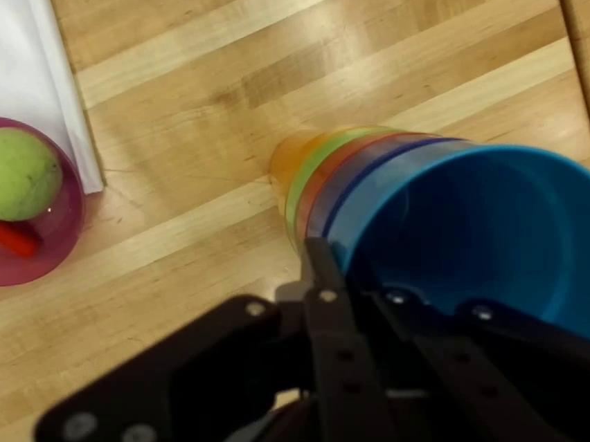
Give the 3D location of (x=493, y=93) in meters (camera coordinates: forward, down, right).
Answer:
(0.432, -0.104, 0.160)

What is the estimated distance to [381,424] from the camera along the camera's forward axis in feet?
0.263

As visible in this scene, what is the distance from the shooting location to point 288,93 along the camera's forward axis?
39.9cm

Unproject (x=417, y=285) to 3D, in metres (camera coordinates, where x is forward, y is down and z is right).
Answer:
(0.249, 0.031, 0.058)

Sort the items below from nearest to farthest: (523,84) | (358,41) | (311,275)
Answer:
(311,275)
(358,41)
(523,84)

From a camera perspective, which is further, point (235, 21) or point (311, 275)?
point (235, 21)

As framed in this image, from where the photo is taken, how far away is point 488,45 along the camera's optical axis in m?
0.422

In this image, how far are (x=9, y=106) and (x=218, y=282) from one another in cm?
21.1

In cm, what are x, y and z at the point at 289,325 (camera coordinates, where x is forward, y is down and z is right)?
(12.4, 2.6, -0.1)

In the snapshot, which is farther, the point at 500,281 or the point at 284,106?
the point at 284,106

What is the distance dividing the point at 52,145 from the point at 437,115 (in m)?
0.299

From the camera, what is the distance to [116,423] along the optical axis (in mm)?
83

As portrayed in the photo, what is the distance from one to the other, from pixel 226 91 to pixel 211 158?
0.173 ft

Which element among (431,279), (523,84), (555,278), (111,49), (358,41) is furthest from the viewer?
(523,84)

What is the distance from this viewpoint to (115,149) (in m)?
0.381

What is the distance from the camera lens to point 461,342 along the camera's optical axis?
0.107m

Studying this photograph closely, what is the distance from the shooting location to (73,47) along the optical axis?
36.2 cm

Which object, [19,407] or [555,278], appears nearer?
[555,278]

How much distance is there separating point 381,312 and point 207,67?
1.001 feet

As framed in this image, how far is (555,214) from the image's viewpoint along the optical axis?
0.190 metres

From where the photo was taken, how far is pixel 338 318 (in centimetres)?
12.0

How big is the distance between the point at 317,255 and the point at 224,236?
0.867 ft

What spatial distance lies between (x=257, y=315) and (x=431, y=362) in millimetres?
38
